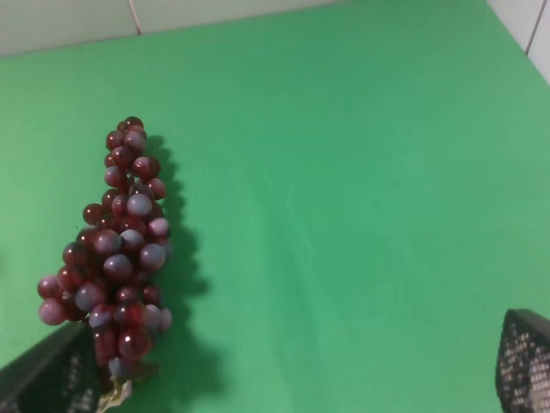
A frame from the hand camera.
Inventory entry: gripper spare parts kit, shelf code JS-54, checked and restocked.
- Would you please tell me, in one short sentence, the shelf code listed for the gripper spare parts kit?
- The shelf code listed for the gripper spare parts kit is JS-54.
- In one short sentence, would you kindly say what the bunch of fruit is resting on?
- The bunch of grapes is resting on a flat green surface.
- Would you say the surface at (54, 137) or the grapes @ (120, 249) is farther from the camera?
- I'd go with the surface at (54, 137).
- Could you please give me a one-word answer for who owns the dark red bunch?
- Unknown
- Depth reading at the surface at (505, 268) in cm?
- 39.4 cm.
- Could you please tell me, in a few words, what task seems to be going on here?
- Possibly picking up a bunch of grapes.
